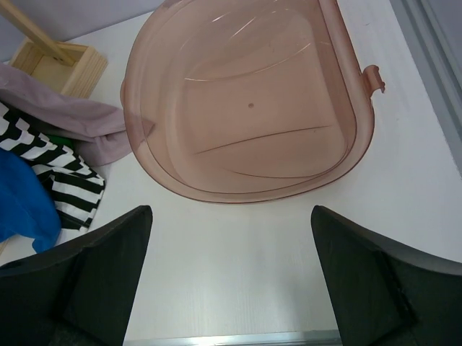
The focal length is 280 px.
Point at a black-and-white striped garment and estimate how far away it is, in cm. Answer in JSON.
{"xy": [74, 185], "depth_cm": 55.7}
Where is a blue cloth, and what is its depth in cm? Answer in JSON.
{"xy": [27, 212], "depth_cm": 50.4}
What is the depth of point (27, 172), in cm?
50.6
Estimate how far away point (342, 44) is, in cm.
39.2
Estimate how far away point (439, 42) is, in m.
0.467
